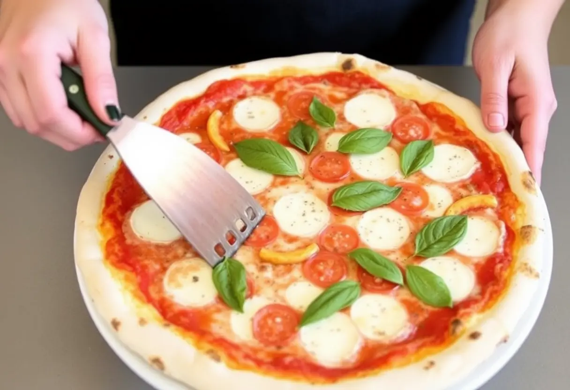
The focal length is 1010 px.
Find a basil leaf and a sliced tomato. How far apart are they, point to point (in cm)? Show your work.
Basil leaf: pixel (364, 195), depth ≈ 74.9 cm
Sliced tomato: pixel (275, 324), depth ≈ 68.8 cm
Difference across the image ≈ 10.9 cm
Depth difference = 74.9 - 68.8 = 6.1 cm
Total distance = sqrt(difference across the image^2 + depth difference^2) = sqrt(10.9^2 + 6.1^2) = 12.5 cm
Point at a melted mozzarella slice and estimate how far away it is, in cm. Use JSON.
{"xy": [380, 317], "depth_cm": 69.1}
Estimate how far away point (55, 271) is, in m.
0.793
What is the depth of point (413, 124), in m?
0.814
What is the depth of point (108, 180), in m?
0.769
